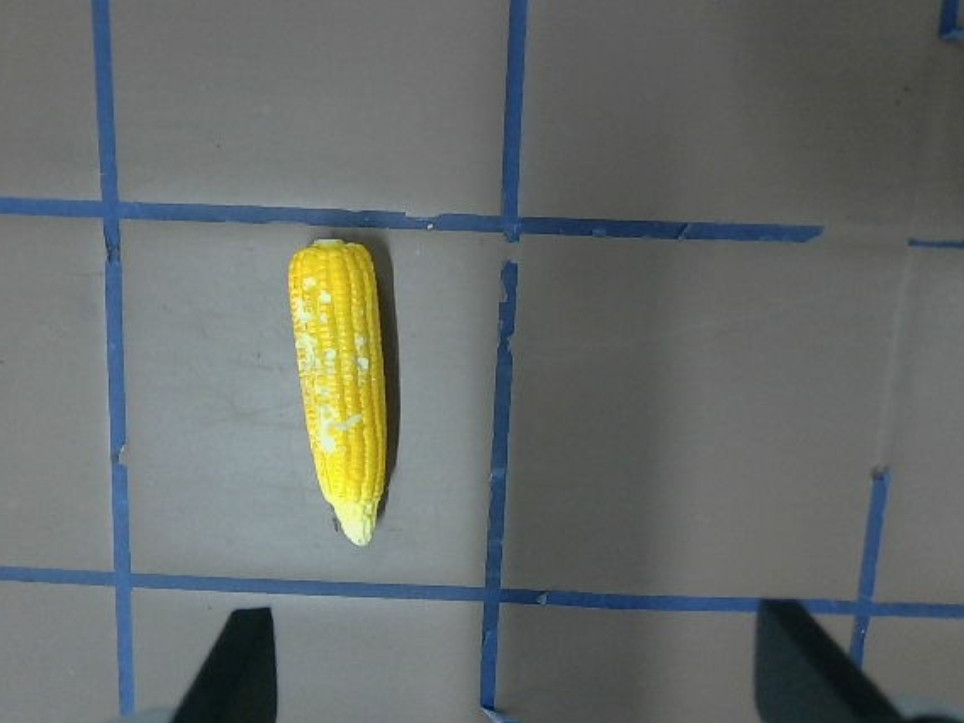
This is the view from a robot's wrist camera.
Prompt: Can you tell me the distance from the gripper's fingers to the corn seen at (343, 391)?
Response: Approx. 288 mm

